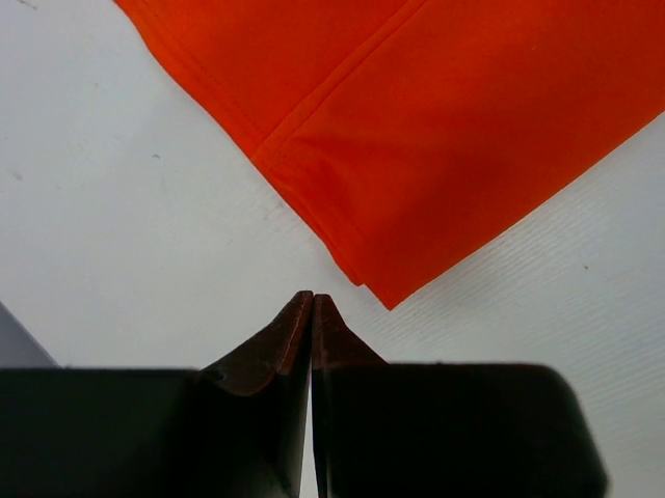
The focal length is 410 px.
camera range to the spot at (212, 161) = 23.8cm
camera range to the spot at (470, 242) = 20.7cm
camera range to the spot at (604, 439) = 23.2cm
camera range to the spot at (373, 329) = 24.6cm
